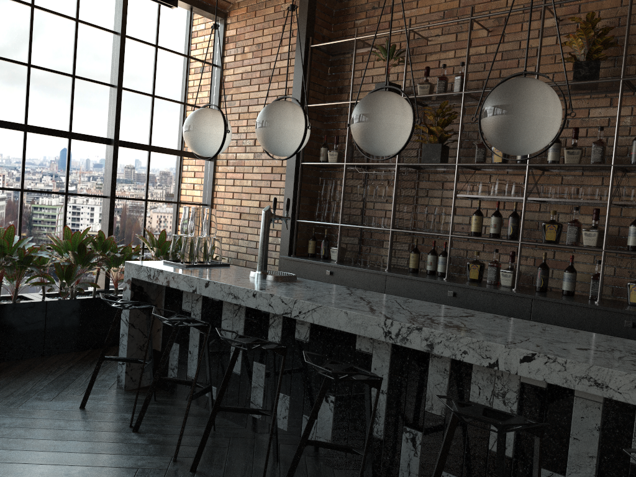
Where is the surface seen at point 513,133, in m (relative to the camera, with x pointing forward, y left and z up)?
(2.32, -0.83, 0.44)

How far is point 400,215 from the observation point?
4.86 metres

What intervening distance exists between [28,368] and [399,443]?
2984mm

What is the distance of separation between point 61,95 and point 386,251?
3294mm

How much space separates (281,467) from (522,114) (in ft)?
6.88

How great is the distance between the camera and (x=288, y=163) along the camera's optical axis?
18.1 ft

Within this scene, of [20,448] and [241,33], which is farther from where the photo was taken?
[241,33]

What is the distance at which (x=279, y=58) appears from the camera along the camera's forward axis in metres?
5.64

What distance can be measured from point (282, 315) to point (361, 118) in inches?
46.9

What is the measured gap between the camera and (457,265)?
4788 millimetres

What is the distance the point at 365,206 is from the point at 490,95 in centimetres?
303

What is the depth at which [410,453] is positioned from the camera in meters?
2.61

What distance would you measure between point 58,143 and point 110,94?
72 cm

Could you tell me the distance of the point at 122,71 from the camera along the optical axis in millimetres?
5306

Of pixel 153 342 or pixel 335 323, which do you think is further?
pixel 153 342

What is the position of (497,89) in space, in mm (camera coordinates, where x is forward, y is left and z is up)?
(2396, -779, 650)

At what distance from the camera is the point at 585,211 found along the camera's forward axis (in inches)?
162

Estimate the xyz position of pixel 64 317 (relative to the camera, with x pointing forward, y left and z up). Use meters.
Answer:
(4.58, 2.11, -0.66)

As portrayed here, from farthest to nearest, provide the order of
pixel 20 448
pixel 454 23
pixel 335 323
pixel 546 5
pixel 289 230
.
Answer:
1. pixel 289 230
2. pixel 454 23
3. pixel 546 5
4. pixel 20 448
5. pixel 335 323

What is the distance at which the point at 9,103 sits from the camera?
15.2 ft

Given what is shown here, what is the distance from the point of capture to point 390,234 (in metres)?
4.78

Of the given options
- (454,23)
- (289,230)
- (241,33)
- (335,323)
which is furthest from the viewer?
(241,33)
